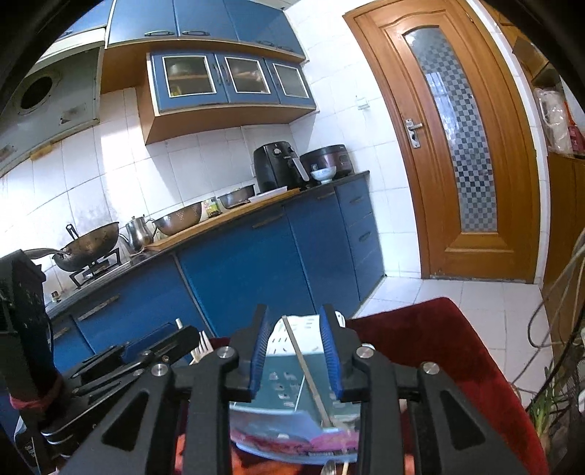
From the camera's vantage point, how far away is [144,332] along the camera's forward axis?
52.1cm

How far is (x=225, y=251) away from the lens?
0.714m

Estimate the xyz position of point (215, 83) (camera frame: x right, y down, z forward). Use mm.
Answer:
(-383, -846, 827)

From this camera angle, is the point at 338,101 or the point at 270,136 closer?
the point at 338,101

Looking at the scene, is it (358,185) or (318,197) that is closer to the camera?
(318,197)

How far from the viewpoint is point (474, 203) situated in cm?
97.1

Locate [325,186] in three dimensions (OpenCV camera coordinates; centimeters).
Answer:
(15.7, -32.6, 104.5)

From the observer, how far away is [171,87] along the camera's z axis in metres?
0.684

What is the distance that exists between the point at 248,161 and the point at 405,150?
3.259 feet

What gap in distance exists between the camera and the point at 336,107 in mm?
1278

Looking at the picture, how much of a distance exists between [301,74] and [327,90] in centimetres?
24.6

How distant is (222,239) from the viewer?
706 mm

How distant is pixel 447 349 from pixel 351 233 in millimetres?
1036

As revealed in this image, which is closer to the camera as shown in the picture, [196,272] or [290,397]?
[290,397]

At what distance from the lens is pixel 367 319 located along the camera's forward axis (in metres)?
0.411

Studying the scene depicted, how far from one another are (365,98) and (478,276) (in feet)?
4.444

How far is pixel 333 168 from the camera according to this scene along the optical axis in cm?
114.7
